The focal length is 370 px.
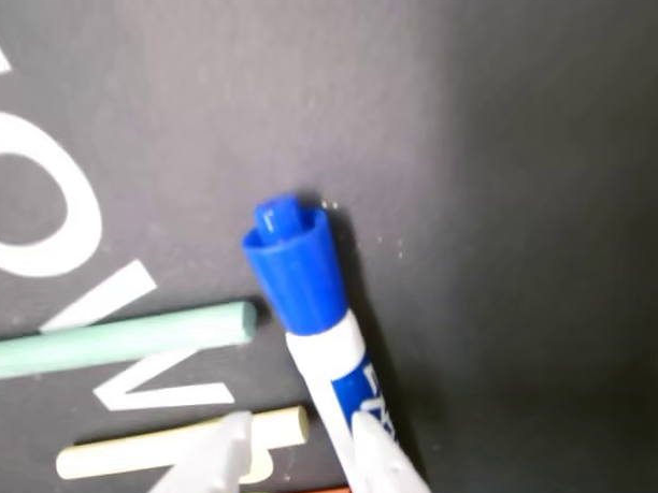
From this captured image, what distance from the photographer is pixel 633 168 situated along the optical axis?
77 millimetres

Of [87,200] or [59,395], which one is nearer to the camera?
[87,200]

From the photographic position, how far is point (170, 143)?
78 millimetres

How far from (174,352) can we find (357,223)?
62 mm

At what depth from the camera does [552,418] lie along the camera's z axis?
10.9cm

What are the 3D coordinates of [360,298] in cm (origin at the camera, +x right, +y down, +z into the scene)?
(0.8, 1.3, 9.3)

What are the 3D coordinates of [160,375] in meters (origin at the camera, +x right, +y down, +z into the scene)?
(-0.048, 0.037, 0.106)

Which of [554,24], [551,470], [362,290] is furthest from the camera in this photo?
[551,470]

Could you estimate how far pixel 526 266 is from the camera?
0.09 meters

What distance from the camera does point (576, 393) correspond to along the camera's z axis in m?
0.10

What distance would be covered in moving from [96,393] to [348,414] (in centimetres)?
7.7

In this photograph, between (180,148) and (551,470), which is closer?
(180,148)

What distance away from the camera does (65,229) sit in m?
0.09

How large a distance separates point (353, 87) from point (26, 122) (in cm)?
6.7

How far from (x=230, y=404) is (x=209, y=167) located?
0.07 metres

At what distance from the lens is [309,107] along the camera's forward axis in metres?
0.07

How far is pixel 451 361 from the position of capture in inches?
3.97

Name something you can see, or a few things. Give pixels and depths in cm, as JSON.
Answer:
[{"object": "yellow stick", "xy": [171, 448], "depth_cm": 10.8}, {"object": "marker", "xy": [311, 304], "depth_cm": 7.5}]
